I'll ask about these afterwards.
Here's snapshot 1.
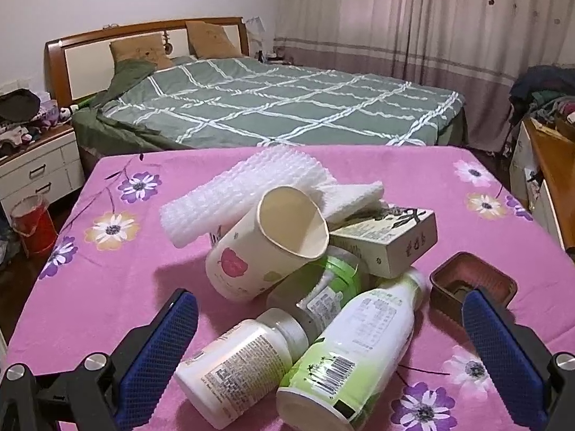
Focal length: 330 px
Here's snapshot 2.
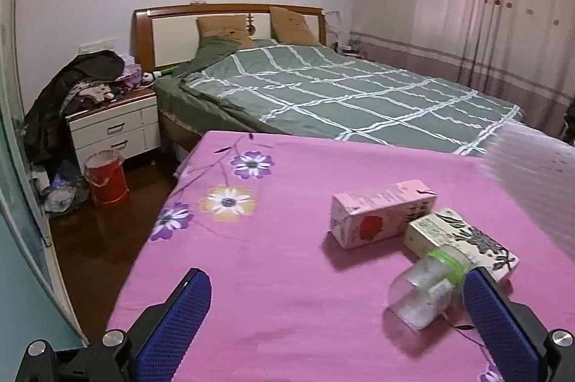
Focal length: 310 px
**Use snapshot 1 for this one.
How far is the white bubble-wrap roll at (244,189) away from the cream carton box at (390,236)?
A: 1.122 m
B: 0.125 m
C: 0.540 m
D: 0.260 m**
B

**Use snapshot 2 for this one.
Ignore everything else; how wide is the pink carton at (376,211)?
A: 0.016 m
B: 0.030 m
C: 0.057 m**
C

